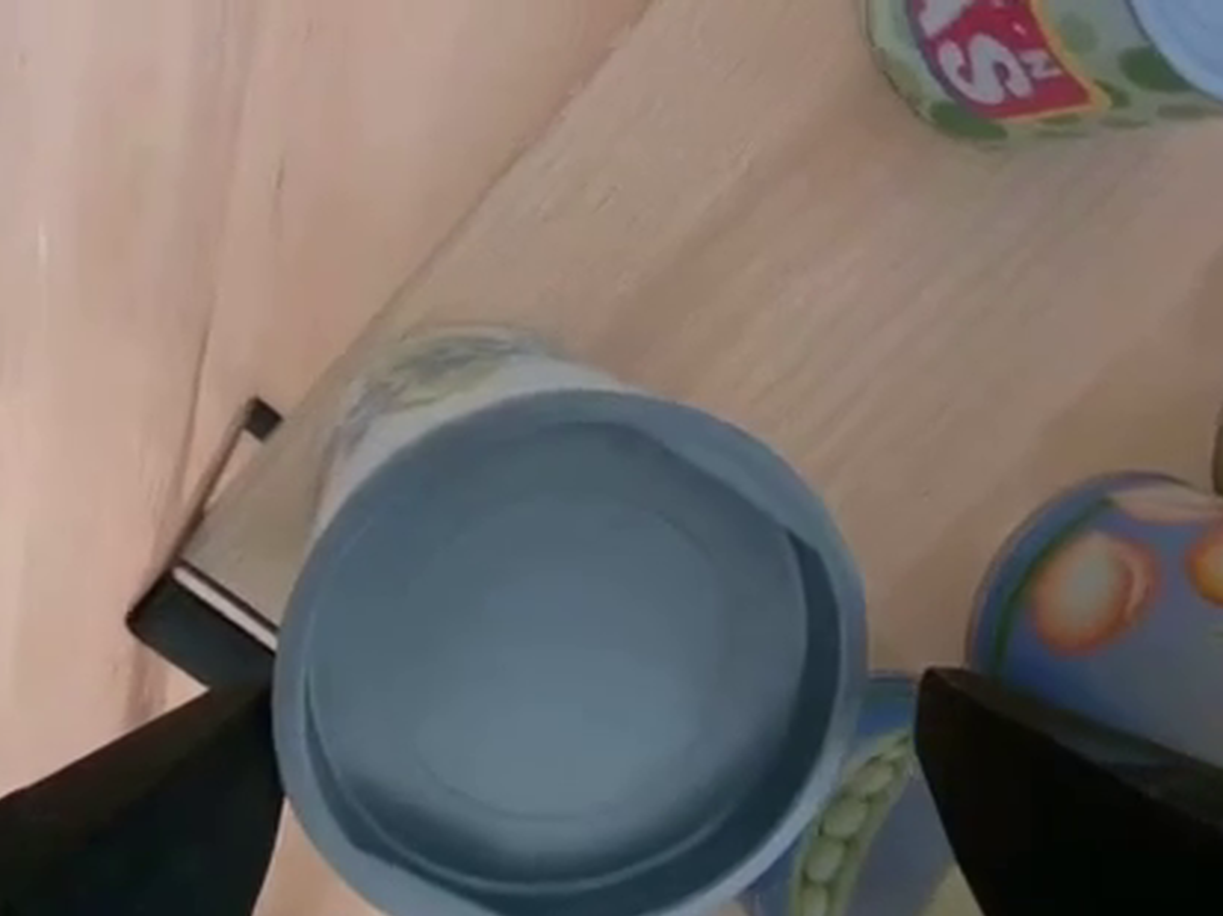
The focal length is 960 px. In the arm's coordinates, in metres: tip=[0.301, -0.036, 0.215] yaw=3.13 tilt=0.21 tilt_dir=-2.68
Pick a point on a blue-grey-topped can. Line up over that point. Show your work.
Blue-grey-topped can: at (565, 669)
Where the gripper would land: (623, 703)
Gap right in the picture ≈ -0.007 m
Gap up in the picture ≈ 0.005 m
Picture right, in the arm's axes = (cos(yaw), sin(yaw)) = (cos(3.13), sin(3.13)) = (-1.000, 0.012)
Picture up, in the arm's axes = (-sin(yaw), cos(yaw)) = (-0.012, -1.000)
Move = gap right × picture right + gap up × picture up = -0.007 × (-1.000, 0.012) + 0.005 × (-0.012, -1.000) = (0.007, -0.005) m
Goal = tip + move = (0.301, -0.036) + (0.007, -0.005) = (0.308, -0.041) m
Distance to move = √(0.007² + (-0.005)²) = 0.009 m
Lined up before moving (within 0.02 m)? 0.009 < 0.02, so yes
